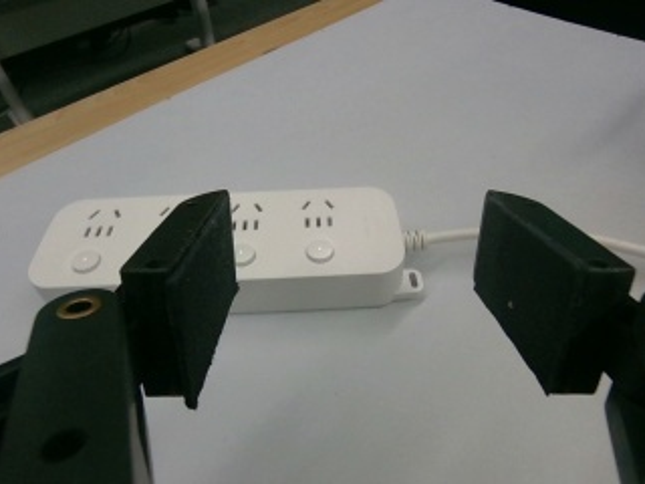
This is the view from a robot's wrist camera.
Camera-wise, the spot at column 531, row 261 or the spot at column 59, row 182, which is closer?
The spot at column 531, row 261
For my depth test, please say which of the spot at column 541, row 21 and the spot at column 523, row 166 is the farther object.
The spot at column 541, row 21
Is it the case that the spot at column 637, row 212 lies farther from the camera than the spot at column 265, row 315? Write 1 for yes and 0 for no.
1
Using depth, how far is the spot at column 59, row 182 from the spot at column 265, row 315 (inches)?
8.2 inches
Depth to the spot at column 261, row 325, please. (Unit: inches)
9.7 inches
Could you tell me how far apart the spot at column 637, row 212 and the spot at column 261, row 325 really are (inches)?
10.3 inches
Calculate the distance from the spot at column 541, row 21 to the spot at column 531, row 261. (Unit: inches)
21.0 inches
